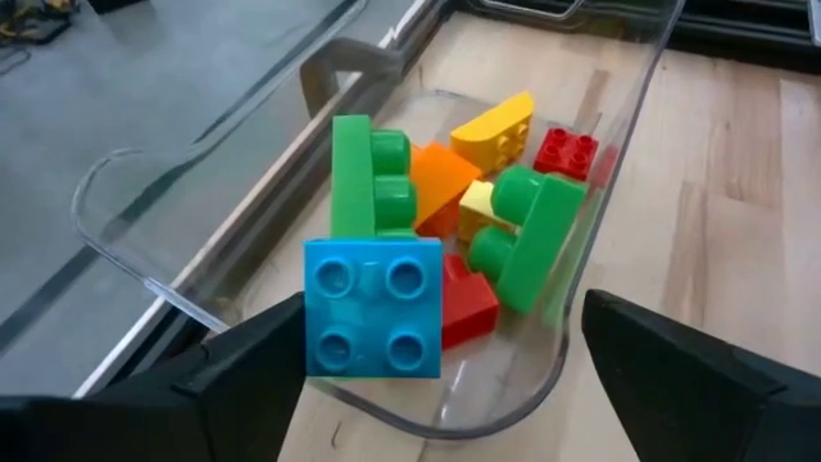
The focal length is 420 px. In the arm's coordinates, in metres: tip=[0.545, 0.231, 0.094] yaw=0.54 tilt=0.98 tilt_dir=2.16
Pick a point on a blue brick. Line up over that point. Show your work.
Blue brick: pixel (373, 309)
Spot straight below the gripper: (452, 307)
Offset right in the image: about -0.019 m
Offset up in the image: about -0.006 m
Image right, in the arm's axes = (cos(yaw), sin(yaw)) = (cos(0.54), sin(0.54)) = (0.858, 0.514)
Image up, in the arm's axes = (-sin(yaw), cos(yaw)) = (-0.514, 0.858)
Move = offset right * image right + offset up * image up = -0.019 * (0.858, 0.514) + (-0.006) * (-0.514, 0.858) = (-0.013, -0.015) m
Goal = tip + move = (0.545, 0.231) + (-0.013, -0.015) = (0.532, 0.216) m
Length of the move = sqrt((-0.013)^2 + (-0.015)^2) = 0.01985 m
Lined up before the move (within 0.02 m)? 0.01985 < 0.02, so yes
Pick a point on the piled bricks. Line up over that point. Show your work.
Piled bricks: pixel (494, 204)
Spot straight below the gripper: (452, 307)
Offset right in the image: about 0.023 m
Offset up in the image: about 0.076 m
Image right, in the arm's axes = (cos(yaw), sin(yaw)) = (cos(0.54), sin(0.54)) = (0.858, 0.514)
Image up, in the arm's axes = (-sin(yaw), cos(yaw)) = (-0.514, 0.858)
Move = offset right * image right + offset up * image up = 0.023 * (0.858, 0.514) + 0.076 * (-0.514, 0.858) = (-0.019, 0.077) m
Goal = tip + move = (0.545, 0.231) + (-0.019, 0.077) = (0.526, 0.308) m
Length of the move = sqrt((-0.019)^2 + 0.077^2) = 0.079 m
Lined up before the move (within 0.02 m)? 0.079 >= 0.02, so no
